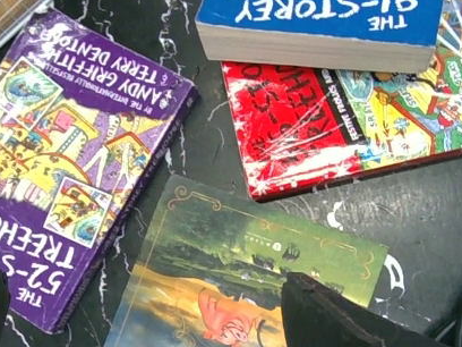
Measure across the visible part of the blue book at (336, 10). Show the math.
Physical size ≈ 13.1 cm
Edge pixels: (199, 10), (442, 10)
Size in pixels = 442 − 199 = 243 px
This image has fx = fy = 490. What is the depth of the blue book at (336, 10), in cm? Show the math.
Distance from the camera = focal length × physical size ÷ size in pixels = 490 × 13.1 ÷ 243 = 26.4 cm
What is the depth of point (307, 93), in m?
0.304
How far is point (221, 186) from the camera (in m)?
0.335
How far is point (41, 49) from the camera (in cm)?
34.8
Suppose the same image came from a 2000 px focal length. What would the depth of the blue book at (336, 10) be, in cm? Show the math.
Distance from the camera = focal length × physical size ÷ size in pixels = 2000 × 13.1 ÷ 243 = 107.8 cm
